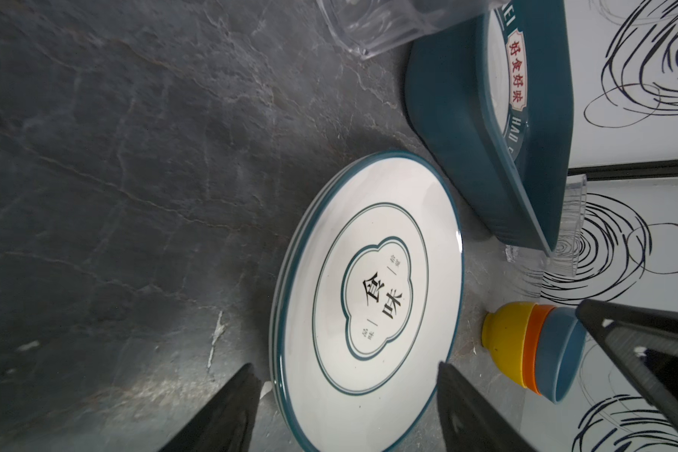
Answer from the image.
Query: If a grasp were aimed at the exact centre of this view, on which side of the dark teal plastic bin at pixel [513, 192] would the gripper close, right or left? Format: JSON
Result: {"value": "left"}
Query: Could the gripper sweep through the whole right half of the photo and hit the part of the dark teal plastic bin at pixel [513, 192]? Format: JSON
Result: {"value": "yes"}
